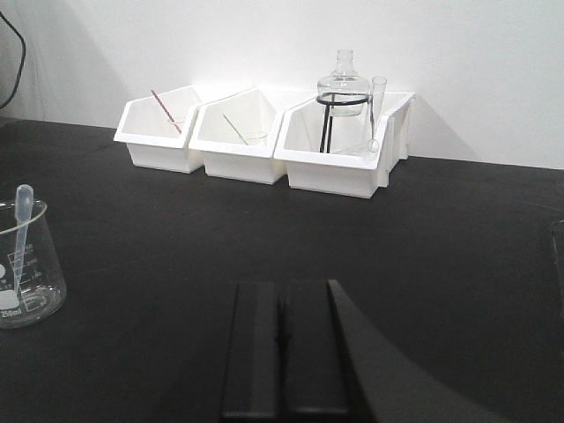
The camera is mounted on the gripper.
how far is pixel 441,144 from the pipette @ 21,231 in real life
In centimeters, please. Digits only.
62.9
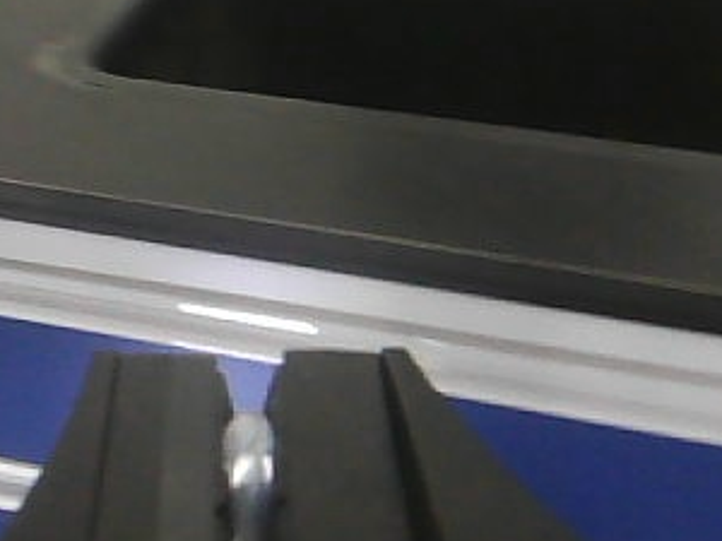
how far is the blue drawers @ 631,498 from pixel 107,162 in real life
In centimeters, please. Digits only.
33.0
